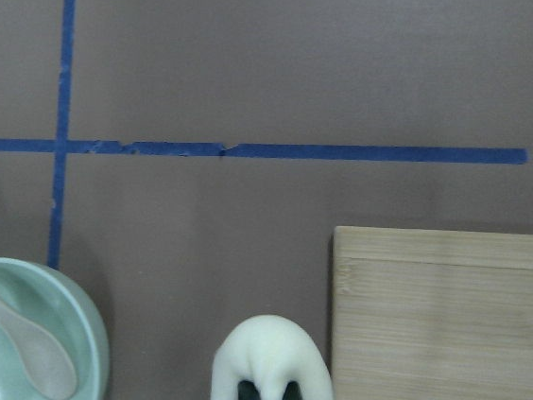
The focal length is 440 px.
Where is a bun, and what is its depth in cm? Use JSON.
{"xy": [270, 355], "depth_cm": 18.2}
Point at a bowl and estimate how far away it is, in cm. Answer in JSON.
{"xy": [91, 334], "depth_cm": 26.4}
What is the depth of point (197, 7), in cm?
32.6
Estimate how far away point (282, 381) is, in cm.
17.3
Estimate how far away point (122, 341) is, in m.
0.32
